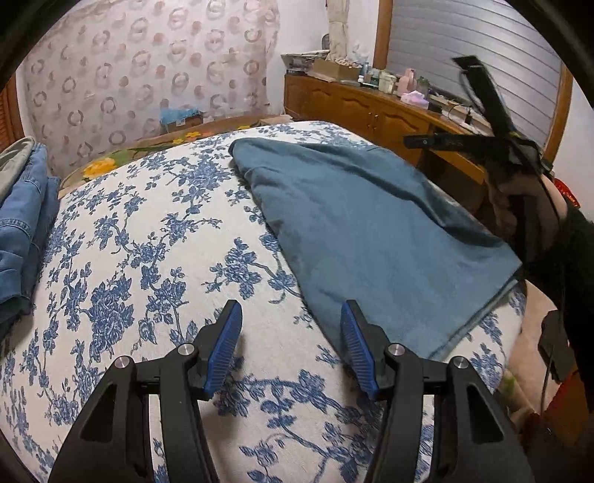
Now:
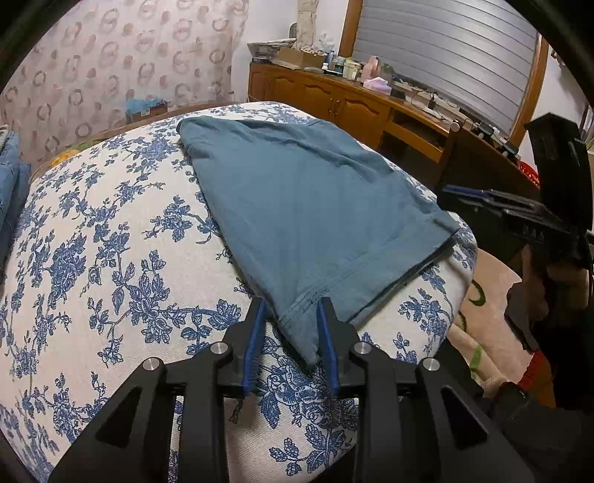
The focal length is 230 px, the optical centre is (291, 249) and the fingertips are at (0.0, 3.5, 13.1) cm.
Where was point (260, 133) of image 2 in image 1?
[322, 158]
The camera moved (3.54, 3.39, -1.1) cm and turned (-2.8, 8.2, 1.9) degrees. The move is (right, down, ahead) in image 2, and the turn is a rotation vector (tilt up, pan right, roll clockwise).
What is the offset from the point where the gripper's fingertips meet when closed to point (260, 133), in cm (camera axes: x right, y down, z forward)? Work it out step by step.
Same point in image 1: (322, 158)
Lens distortion: too large to triangulate
Estimated depth ≈ 25.7 cm
Right of the camera ≈ -3.9 cm
Down from the camera ≈ -14.4 cm
Offset = (right, down, depth) − fingertips = (-3.9, -14.4, 25.7) − (0.0, 3.5, 13.1) = (-3.9, -17.9, 12.6) cm
Between the fingers? no
